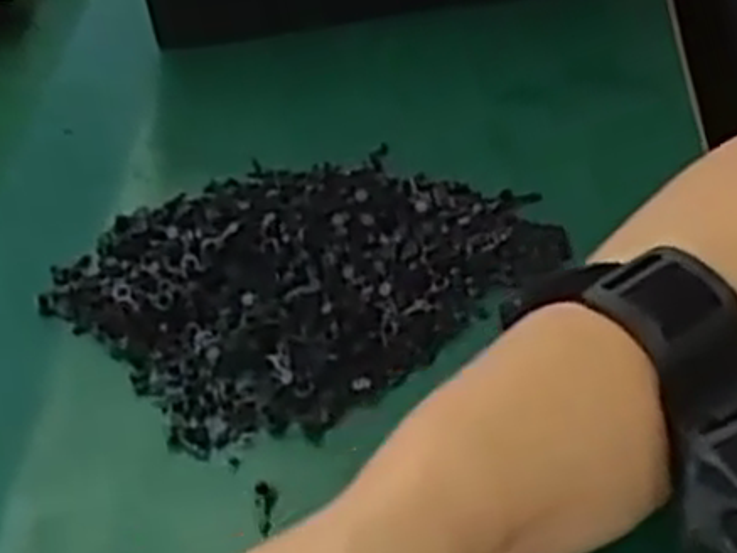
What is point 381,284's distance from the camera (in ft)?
1.415

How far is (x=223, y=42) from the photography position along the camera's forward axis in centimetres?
56.6

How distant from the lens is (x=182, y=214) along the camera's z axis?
47.2 cm

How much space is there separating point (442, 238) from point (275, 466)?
0.354 ft

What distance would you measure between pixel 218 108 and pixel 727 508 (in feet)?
1.084

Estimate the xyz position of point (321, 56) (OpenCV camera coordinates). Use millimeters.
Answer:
(-22, -105, 566)

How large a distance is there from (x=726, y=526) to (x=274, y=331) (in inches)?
7.37

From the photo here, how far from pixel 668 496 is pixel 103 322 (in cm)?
21.8

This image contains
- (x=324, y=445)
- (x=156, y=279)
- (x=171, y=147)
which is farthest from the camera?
(x=171, y=147)

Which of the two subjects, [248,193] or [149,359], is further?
[248,193]

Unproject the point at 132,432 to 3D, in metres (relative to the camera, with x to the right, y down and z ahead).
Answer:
(-0.079, 0.052, 0.416)

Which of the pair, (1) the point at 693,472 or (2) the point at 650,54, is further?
(2) the point at 650,54

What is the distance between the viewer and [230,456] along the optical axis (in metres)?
0.400

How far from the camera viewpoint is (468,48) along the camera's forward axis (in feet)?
1.823

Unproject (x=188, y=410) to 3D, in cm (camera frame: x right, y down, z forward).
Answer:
(-6.0, 4.5, 41.2)

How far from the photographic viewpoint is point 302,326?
419 millimetres

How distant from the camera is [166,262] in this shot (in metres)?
0.454

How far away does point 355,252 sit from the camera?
1.461ft

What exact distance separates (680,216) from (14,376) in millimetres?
260

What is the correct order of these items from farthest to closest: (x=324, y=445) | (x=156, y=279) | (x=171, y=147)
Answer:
1. (x=171, y=147)
2. (x=156, y=279)
3. (x=324, y=445)

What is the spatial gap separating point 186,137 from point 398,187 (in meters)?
0.112

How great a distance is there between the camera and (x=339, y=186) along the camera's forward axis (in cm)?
46.9

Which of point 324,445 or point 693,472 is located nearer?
point 693,472
